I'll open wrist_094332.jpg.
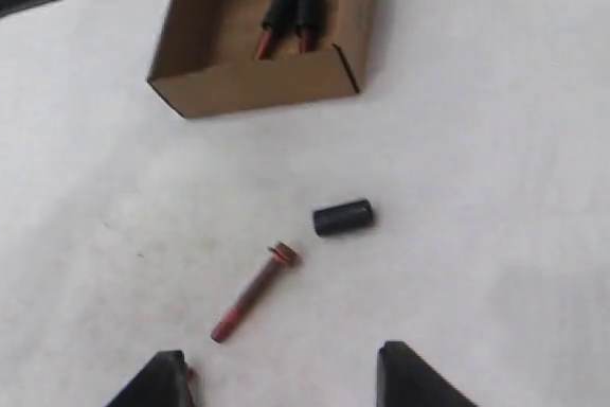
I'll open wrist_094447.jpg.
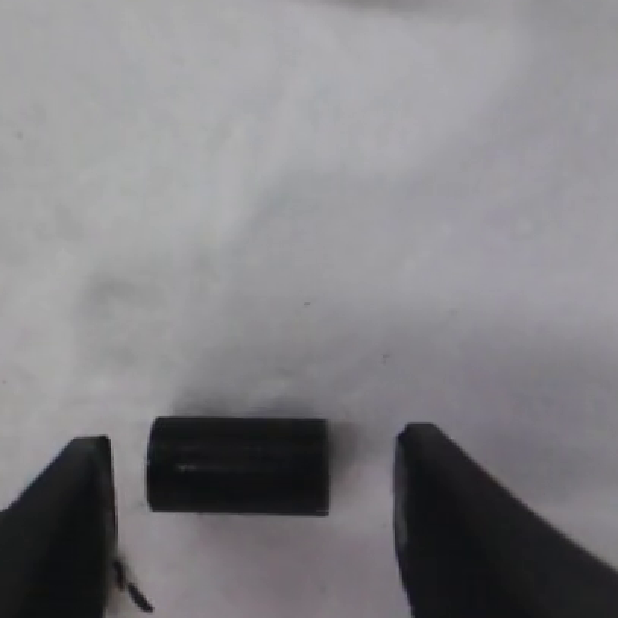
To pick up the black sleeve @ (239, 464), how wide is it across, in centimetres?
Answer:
1.7
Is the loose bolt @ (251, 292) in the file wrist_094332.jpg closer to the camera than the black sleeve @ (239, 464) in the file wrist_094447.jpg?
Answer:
no
